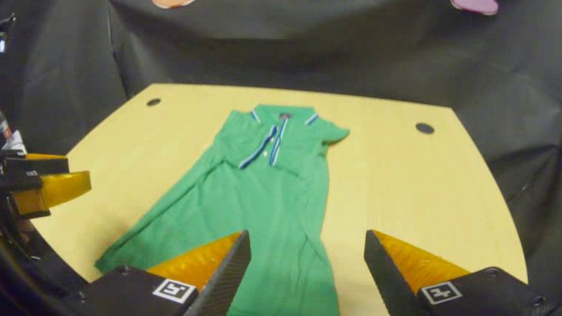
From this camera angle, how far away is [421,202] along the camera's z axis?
14.17 inches

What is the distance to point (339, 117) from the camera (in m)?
0.593

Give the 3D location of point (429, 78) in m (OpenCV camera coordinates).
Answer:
(0.443, -0.264, 0.566)

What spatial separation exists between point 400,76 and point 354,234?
54.9 cm

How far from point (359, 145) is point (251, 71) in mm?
483

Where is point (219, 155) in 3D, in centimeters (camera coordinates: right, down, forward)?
(-12.3, -0.3, 46.4)

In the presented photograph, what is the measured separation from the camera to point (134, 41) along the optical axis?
0.767 m

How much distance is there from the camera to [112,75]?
0.783 m

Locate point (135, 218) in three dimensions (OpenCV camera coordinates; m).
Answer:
(-0.261, 0.128, 0.350)

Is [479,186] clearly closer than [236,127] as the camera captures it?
Yes

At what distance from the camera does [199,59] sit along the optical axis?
2.514 feet

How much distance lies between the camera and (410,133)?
52.2 centimetres

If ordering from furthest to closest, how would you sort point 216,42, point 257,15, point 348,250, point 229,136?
point 216,42, point 257,15, point 229,136, point 348,250

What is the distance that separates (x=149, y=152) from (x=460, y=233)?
2.144ft

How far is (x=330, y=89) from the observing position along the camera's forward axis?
718mm

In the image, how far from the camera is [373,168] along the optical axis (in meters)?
0.440

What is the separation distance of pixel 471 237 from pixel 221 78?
904mm

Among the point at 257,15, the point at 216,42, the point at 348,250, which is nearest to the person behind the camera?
the point at 348,250

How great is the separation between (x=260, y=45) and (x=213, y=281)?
0.736 metres

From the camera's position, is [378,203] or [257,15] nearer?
[378,203]

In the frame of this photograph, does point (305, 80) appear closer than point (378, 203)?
No

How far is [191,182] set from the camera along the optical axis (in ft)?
1.342

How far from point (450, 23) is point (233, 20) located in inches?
25.71
